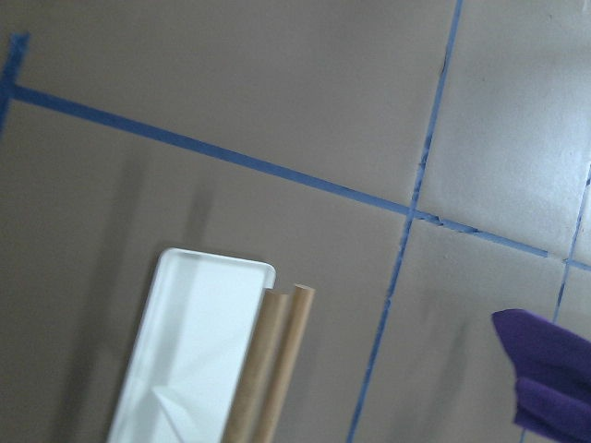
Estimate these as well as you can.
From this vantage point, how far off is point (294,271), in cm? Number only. 42.5
